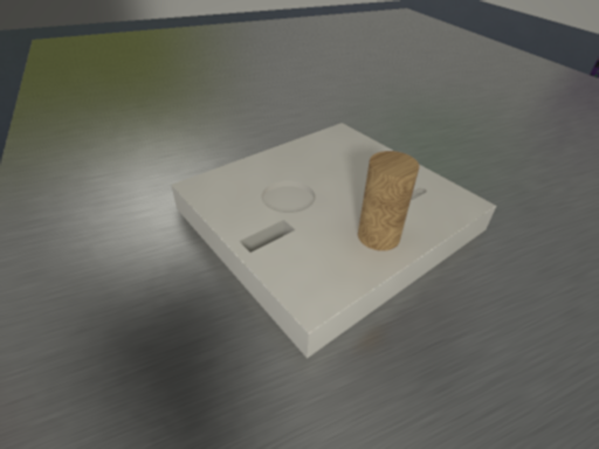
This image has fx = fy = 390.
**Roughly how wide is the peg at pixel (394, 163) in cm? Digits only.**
3.4

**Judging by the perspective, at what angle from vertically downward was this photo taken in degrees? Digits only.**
49

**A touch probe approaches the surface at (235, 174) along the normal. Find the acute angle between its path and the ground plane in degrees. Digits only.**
90

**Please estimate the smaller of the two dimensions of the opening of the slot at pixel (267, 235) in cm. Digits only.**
1.6

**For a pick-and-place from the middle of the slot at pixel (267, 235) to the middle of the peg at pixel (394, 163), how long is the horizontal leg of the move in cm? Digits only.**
8.9

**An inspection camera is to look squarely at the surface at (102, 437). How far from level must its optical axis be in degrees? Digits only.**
90

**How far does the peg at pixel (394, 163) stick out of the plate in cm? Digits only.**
6.8

